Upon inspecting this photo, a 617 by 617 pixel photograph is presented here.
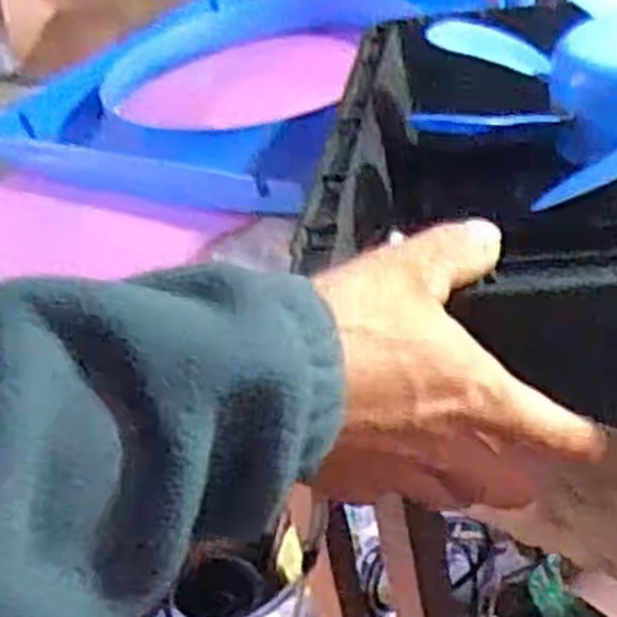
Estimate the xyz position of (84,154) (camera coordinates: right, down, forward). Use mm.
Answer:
(-180, -126, 793)

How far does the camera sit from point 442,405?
1.076 feet

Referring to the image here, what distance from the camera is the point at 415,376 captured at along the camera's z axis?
32.3cm

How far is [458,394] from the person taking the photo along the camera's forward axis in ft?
1.081

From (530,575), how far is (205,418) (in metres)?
0.785

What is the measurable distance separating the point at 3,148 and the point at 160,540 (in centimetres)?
59.3

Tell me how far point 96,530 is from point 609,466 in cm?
36.4

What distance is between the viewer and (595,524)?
0.578 m

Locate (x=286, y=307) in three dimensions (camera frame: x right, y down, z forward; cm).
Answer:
(-0.6, -0.1, 29.0)

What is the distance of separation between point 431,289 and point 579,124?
0.560ft

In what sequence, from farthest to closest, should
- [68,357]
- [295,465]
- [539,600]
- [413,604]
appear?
[539,600]
[413,604]
[295,465]
[68,357]

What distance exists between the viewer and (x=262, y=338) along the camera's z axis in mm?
276

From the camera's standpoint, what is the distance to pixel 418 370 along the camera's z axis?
1.060 ft

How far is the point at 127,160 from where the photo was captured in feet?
2.559

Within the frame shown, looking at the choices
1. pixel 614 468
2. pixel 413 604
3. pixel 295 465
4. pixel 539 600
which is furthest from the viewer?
pixel 539 600

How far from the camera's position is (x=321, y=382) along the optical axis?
0.950 feet

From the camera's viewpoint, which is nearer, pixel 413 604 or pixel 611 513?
pixel 611 513

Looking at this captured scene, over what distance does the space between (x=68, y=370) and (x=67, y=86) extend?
59.1cm

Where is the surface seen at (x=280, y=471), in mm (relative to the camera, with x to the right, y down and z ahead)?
(-8, 48, 285)

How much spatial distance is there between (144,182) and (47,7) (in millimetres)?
264

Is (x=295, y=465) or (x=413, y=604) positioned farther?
(x=413, y=604)

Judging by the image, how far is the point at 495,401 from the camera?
1.104 ft
